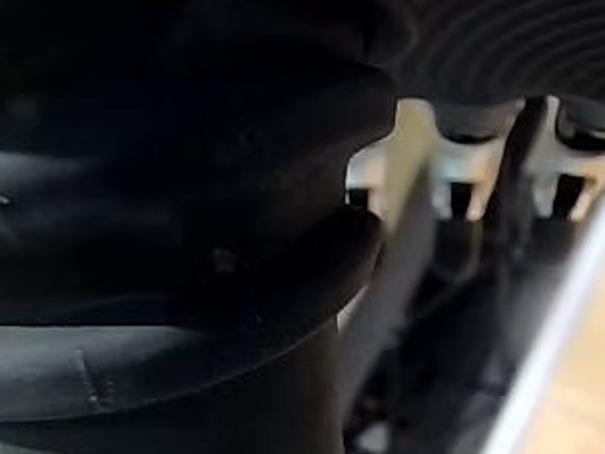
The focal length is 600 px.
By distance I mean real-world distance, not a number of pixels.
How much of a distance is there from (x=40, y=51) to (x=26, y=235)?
0.01 meters

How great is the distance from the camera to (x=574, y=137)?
0.13m

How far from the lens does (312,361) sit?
66 mm

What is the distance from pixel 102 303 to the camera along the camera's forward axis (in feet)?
0.18

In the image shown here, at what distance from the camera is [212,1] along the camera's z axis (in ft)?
0.17

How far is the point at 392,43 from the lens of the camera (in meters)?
0.07

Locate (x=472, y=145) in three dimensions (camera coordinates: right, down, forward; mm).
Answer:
(41, -19, 147)

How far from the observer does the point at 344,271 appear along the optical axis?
0.06 meters

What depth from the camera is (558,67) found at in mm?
98

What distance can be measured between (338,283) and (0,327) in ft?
0.10

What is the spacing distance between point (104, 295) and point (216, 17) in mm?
25

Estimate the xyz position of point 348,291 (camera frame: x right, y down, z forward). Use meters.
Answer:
(0.005, 0.007, 0.065)

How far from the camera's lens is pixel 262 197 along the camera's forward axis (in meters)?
0.06

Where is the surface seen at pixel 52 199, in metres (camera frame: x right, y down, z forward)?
(-0.019, -0.002, 0.052)

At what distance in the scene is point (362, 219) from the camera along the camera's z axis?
0.07 meters
